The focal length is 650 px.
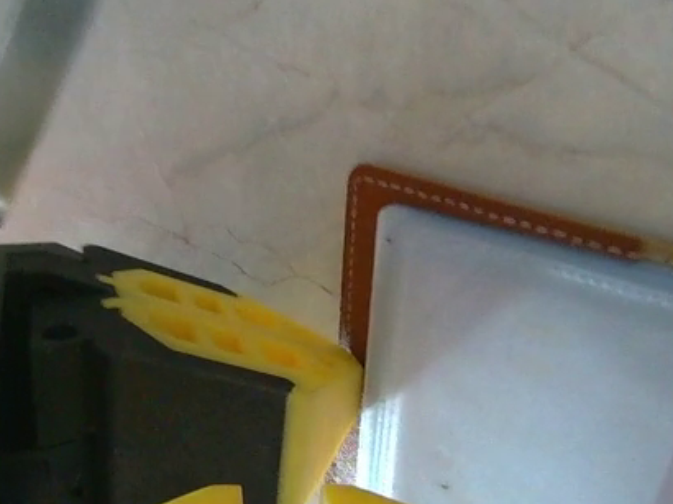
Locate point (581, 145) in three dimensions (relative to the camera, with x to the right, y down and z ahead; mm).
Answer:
(41, -18, 114)

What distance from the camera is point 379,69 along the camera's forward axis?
0.131 meters

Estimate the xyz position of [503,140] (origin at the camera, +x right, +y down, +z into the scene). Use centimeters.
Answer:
(3.0, -2.0, 12.1)

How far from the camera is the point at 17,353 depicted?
0.110 metres

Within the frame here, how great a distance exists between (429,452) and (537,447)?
0.082 feet

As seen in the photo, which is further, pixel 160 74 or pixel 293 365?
pixel 160 74

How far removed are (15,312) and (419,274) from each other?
78 mm

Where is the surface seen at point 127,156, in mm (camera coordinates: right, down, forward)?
(-63, -29, 189)

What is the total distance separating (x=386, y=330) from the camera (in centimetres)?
14.0

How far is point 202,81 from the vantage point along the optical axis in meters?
0.160

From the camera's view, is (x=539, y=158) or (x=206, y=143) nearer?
(x=539, y=158)

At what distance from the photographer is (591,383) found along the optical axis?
0.115m

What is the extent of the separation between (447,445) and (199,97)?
102 millimetres

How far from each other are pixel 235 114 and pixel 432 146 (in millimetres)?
53

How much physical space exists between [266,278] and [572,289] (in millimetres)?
82

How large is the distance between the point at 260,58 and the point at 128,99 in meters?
0.053

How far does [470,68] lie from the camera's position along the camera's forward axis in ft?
0.394

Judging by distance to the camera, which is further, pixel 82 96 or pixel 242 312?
pixel 82 96

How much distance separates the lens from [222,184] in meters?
0.168

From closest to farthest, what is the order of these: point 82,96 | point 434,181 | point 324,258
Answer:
point 434,181, point 324,258, point 82,96

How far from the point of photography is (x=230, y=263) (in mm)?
177

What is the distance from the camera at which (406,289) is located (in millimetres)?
132

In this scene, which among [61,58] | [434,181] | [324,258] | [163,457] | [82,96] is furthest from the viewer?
[82,96]
